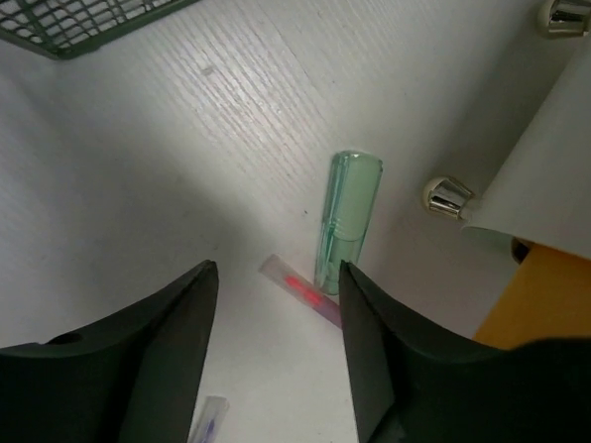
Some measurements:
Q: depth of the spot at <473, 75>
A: It's roughly 9.1 inches from the lens.
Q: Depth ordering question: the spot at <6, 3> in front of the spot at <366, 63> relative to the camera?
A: yes
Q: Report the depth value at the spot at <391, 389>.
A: 3.0 inches or so.
